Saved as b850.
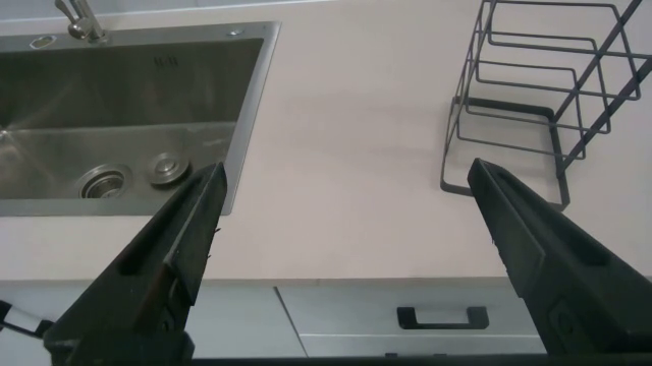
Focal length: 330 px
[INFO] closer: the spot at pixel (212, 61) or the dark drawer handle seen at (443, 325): the dark drawer handle seen at (443, 325)
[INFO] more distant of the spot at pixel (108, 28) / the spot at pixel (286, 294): the spot at pixel (108, 28)
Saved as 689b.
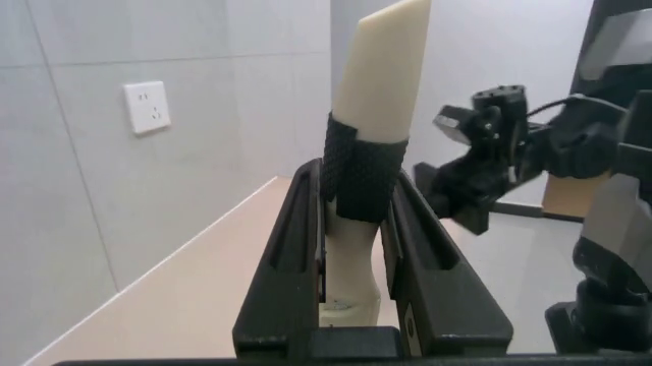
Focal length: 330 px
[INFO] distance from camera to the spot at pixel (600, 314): 45.5 cm
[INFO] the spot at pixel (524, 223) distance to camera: 260.9 cm
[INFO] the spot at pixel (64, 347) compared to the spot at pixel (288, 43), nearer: the spot at pixel (64, 347)
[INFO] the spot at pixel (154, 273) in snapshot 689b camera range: 68.8 cm
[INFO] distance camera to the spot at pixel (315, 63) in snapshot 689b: 145.9 cm
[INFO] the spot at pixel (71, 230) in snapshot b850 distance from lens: 33.8 cm
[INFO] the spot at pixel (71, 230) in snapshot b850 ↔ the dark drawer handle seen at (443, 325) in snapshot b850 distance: 41.1 cm
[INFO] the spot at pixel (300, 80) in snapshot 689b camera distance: 133.6 cm
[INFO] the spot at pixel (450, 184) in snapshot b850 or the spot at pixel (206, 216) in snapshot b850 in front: the spot at pixel (206, 216) in snapshot b850
